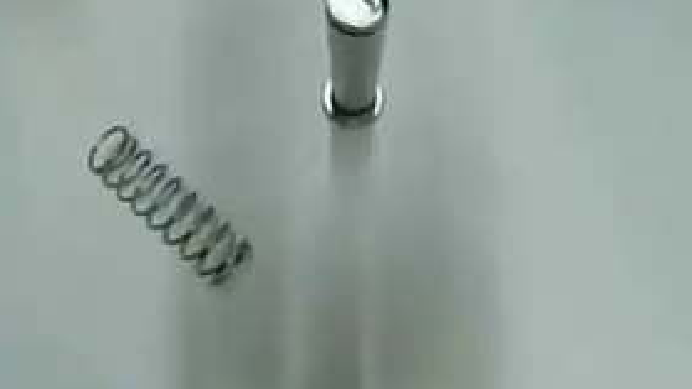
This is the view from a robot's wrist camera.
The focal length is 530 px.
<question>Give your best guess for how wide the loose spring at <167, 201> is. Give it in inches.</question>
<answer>0.7 in.</answer>
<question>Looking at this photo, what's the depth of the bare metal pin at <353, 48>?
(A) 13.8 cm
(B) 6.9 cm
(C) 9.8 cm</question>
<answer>(C) 9.8 cm</answer>
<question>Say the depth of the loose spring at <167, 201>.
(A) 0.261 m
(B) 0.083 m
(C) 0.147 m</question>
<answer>(C) 0.147 m</answer>
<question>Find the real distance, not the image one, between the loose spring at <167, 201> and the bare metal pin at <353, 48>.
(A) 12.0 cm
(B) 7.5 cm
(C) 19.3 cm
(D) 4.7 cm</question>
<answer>(B) 7.5 cm</answer>
